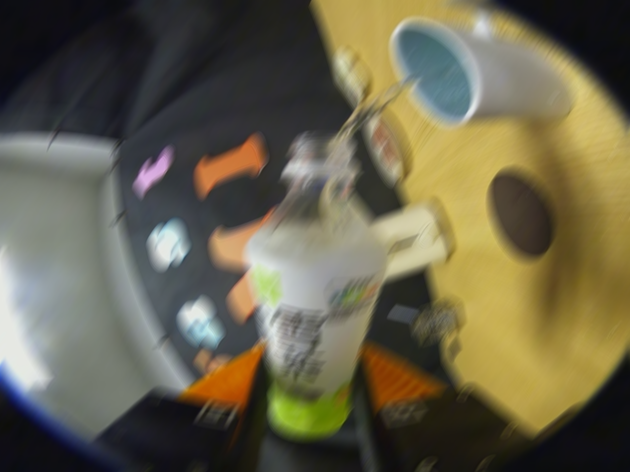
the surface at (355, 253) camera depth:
7.6 cm
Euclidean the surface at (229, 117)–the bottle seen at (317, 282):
93.1 cm
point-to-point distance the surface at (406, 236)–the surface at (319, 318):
36.7 cm
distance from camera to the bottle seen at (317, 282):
7.5 cm
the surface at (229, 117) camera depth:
76.1 cm
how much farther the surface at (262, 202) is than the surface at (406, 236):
32.9 cm
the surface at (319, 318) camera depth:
8.0 cm
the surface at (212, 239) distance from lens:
79.3 cm
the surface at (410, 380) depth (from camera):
8.7 cm
